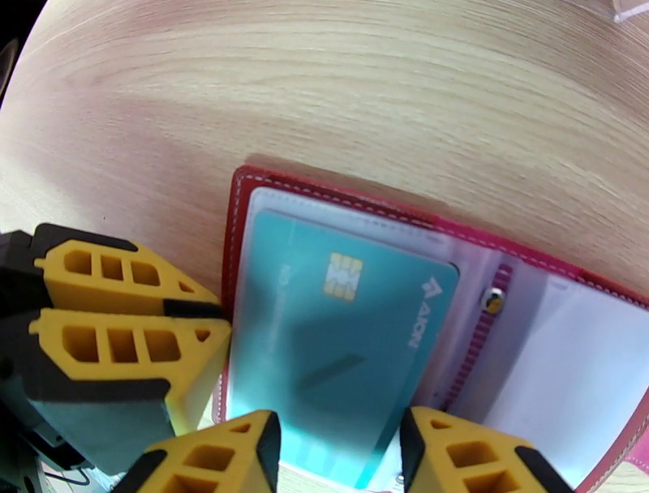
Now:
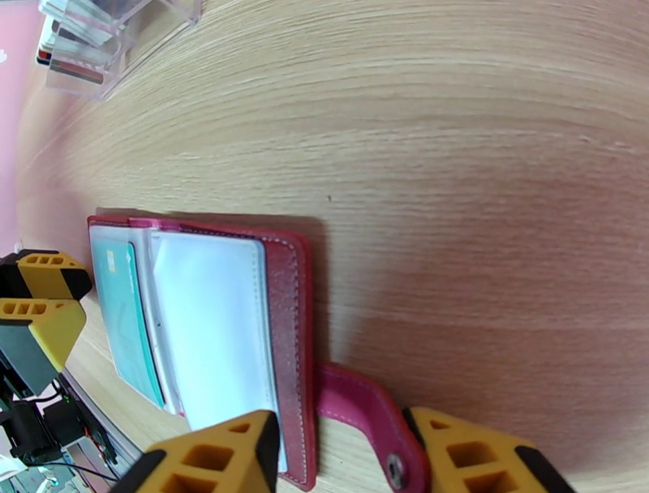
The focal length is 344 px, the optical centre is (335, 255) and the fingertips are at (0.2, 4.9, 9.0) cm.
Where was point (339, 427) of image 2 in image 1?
[628, 467]
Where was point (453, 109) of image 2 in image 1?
out of view
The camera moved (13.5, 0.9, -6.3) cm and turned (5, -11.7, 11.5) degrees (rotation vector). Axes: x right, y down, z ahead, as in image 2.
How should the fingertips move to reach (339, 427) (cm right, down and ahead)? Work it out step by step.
Same point in image 1: (628, 467)
Lens distortion: too large to triangulate
Depth ≈ 10.8 cm
Right of the camera ≈ 0.1 cm
Down from the camera ≈ 6.0 cm
Offset = (right, down, depth) − fingertips = (0.1, 6.0, 10.8) − (0.2, 4.9, 9.0) = (-0.1, 1.1, 1.8) cm
Between the fingers? maybe
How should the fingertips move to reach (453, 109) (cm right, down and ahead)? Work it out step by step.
Same point in image 1: out of view, so can't triangulate
Depth ≈ 7.1 cm
Right of the camera ≈ 2.8 cm
Down from the camera ≈ -3.4 cm
Offset = (right, down, depth) − fingertips = (2.8, -3.4, 7.1) − (0.2, 4.9, 9.0) = (2.6, -8.3, -1.9) cm
Between the fingers? no
